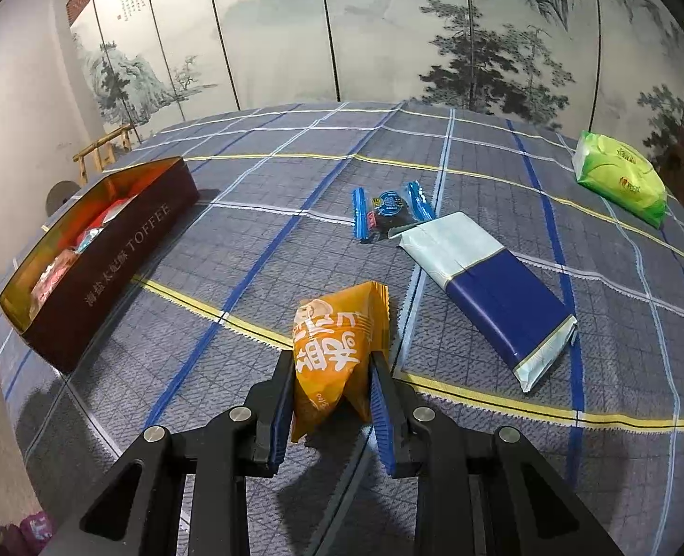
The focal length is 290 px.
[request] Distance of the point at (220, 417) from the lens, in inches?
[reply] approximately 3 inches
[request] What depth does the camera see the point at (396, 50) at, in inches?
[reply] approximately 29 inches
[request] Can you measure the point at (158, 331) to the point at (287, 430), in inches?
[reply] approximately 5 inches
